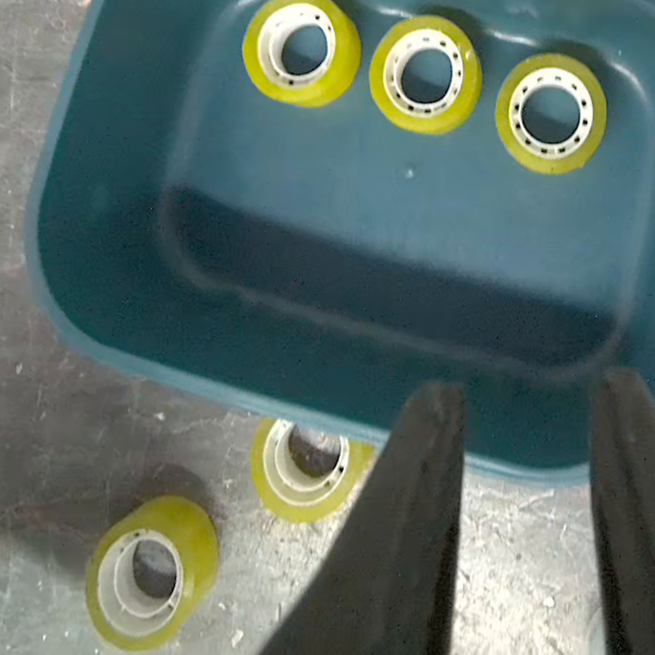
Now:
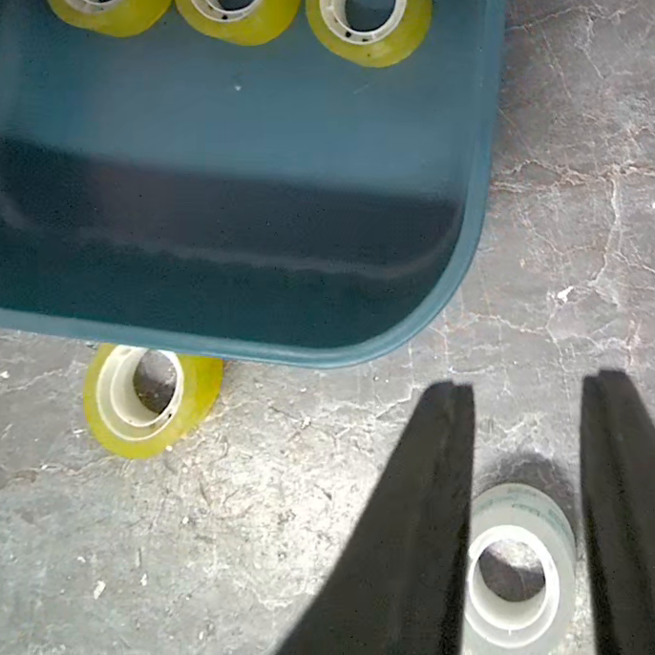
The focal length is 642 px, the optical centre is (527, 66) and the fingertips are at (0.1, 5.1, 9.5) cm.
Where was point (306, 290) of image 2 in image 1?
[473, 386]
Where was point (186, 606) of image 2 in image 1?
out of view
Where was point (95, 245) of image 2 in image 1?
[263, 310]
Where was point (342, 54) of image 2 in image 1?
[522, 161]
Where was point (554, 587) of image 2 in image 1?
out of view
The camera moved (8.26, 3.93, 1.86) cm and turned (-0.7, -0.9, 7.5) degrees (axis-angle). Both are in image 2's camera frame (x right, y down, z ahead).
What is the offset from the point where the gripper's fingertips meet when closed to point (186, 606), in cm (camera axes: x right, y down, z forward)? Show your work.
In image 1: out of view, so can't triangulate
Depth ≈ 24.8 cm
Right of the camera ≈ -13.2 cm
Down from the camera ≈ 19.6 cm
Offset = (right, down, depth) - fingertips = (-13.2, 19.6, 24.8) - (0.1, 5.1, 9.5) = (-13.3, 14.5, 15.3) cm
Would the fingertips close on that exact spot? no
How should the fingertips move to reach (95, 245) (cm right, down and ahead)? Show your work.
In image 1: (263, 310)
Lens distortion: small
Without the rotation = (263, 310) rotated by (0.7, 0.9, -7.5) degrees = (309, 331)
Parallax in x = 309 - 95 = 214 px
Pixels from centre = 309 - 527 = -218 px
Depth = (focal length × move right - pixels from centre × move ahead) / parallax = (642 × 8.26 - (-218) × 1.86) / 214 = (5302.92 - (-405.48)) / 214 = 5708.4 / 214 = 26.7 cm
Right of the camera ≈ -18.1 cm
Down from the camera ≈ 7.0 cm
Offset = (right, down, depth) - fingertips = (-18.1, 7.0, 26.7) - (0.1, 5.1, 9.5) = (-18.2, 1.9, 17.2) cm
Would the fingertips close on that exact spot? no
